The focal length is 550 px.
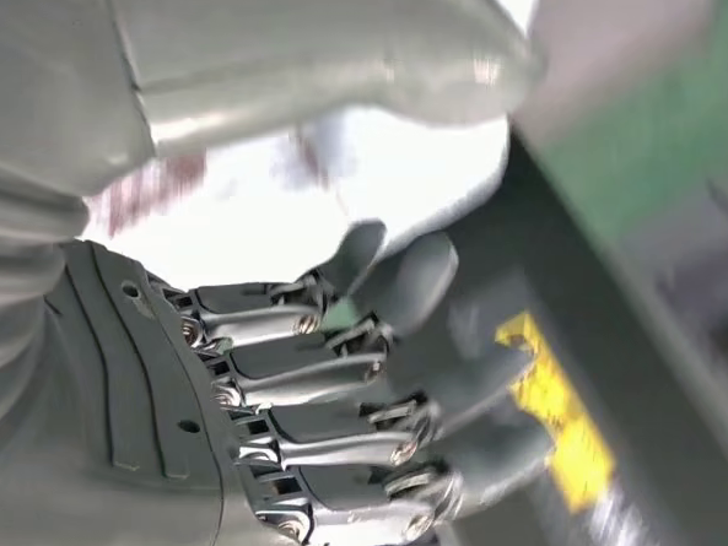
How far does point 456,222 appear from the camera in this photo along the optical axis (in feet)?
1.13

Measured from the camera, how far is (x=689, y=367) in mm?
264

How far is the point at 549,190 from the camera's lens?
12.91 inches

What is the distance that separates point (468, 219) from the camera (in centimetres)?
34.2
